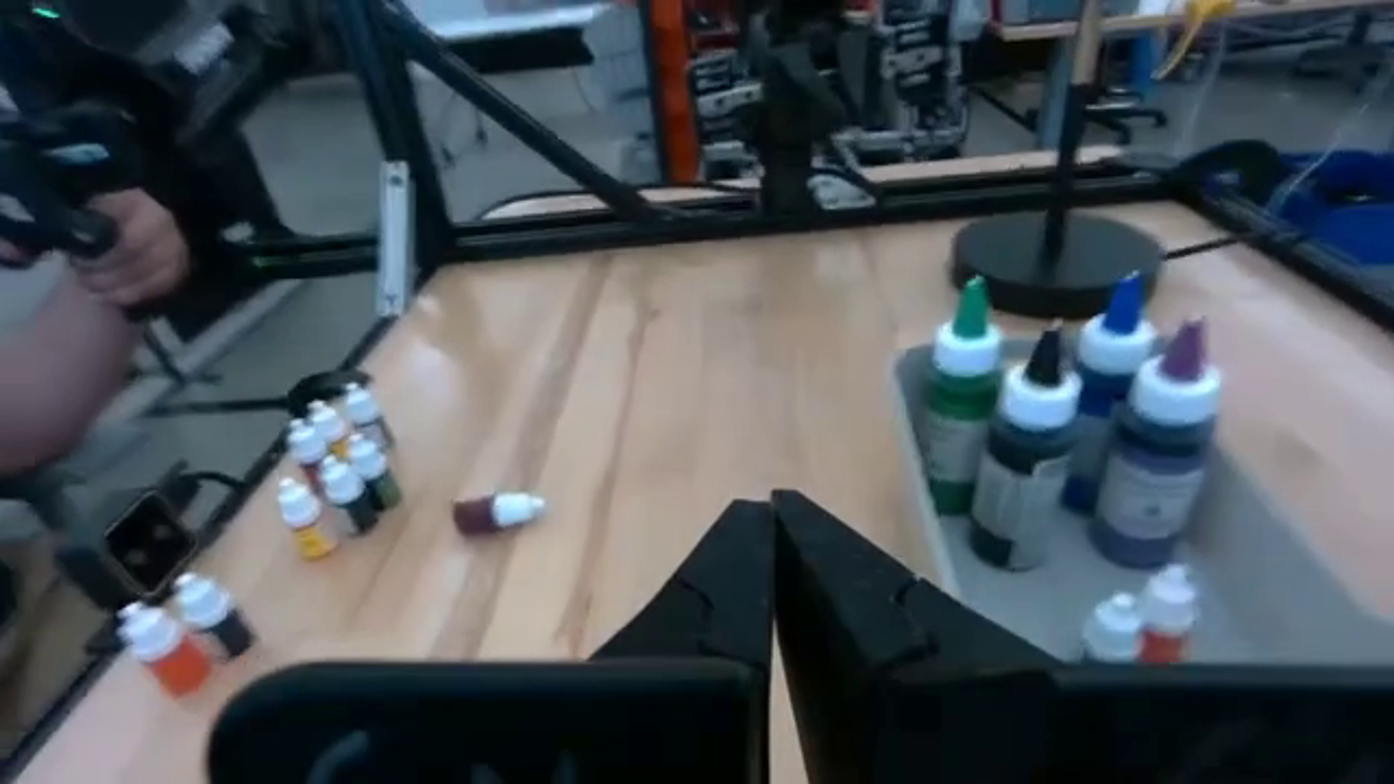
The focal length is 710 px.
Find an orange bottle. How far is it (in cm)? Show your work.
Position in the image: (162, 645)
Endpoints: (125, 607), (200, 687)
Size in the image = sqrt((200 - 125)^2 + (687 - 607)^2) = 110 px
Real size: about 5.0 cm
Depth = focal length * real size / size in the image = 710 * 5.0 / 110 = 32.3 cm
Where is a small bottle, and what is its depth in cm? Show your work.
Position in the image: (210, 613)
Endpoints: (176, 578), (247, 649)
Size in the image = sqrt((247 - 176)^2 + (649 - 578)^2) = 100 px
Real size: about 4.8 cm
Depth = focal length * real size / size in the image = 710 * 4.8 / 100 = 34.1 cm
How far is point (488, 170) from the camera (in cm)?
361.3
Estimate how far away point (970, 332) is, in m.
0.310
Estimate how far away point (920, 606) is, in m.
0.068
